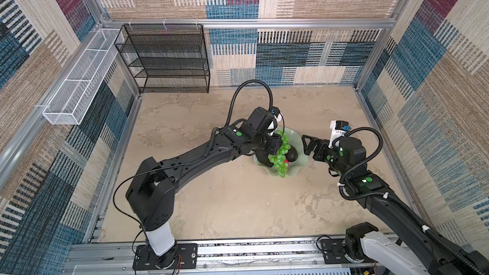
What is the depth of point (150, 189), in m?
0.489
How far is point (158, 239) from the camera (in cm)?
57.8
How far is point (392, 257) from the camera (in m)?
0.548
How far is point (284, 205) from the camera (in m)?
0.852
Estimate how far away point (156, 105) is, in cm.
116.5
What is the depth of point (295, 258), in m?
0.747
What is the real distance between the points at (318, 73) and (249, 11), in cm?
50.8
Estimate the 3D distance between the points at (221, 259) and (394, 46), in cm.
107.2
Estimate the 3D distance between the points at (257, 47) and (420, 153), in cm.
78.0
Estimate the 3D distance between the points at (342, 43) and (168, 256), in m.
1.078
